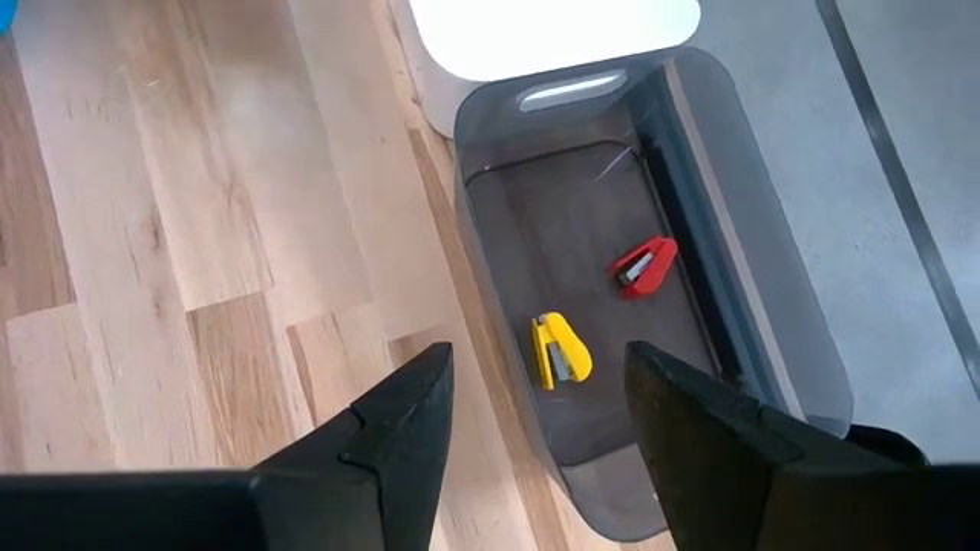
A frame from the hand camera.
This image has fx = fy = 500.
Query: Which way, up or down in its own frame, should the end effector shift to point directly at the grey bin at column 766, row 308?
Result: down
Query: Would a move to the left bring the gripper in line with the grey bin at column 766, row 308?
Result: no
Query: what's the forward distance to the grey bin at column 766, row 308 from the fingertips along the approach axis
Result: 14.5 cm
